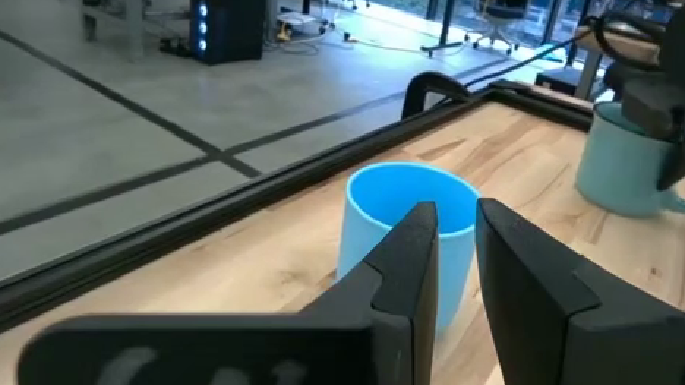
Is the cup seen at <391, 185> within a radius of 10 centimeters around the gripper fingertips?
No.
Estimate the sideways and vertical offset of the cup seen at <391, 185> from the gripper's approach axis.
2.4 centimeters left, then 8.6 centimeters down.
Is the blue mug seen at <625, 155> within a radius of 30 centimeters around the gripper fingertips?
No.
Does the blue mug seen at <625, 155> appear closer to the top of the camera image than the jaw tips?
Yes.
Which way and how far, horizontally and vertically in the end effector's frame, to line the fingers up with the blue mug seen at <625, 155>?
21.1 centimeters right, then 12.9 centimeters down.
